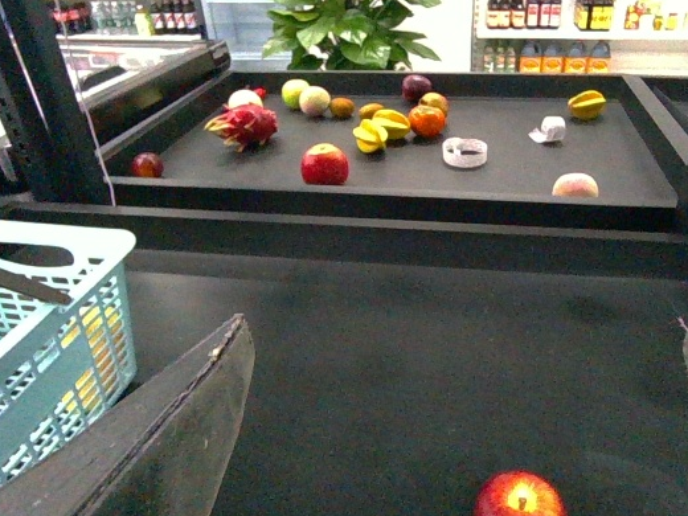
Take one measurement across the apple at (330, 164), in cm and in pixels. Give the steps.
Physical span ≈ 9.0 cm
Opposite edges: (302, 164), (348, 164)
Span in the image = 348 - 302 = 46 px
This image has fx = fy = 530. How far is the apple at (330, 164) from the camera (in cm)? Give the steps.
Distance from the camera = focal length × physical span / span in the image = 530 × 9.0 / 46 = 103.7 cm
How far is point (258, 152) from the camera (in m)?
1.220
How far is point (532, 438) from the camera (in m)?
0.570
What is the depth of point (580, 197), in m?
0.895
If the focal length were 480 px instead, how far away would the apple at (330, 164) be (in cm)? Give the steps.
Distance from the camera = focal length × physical span / span in the image = 480 × 9.0 / 46 = 93.9 cm
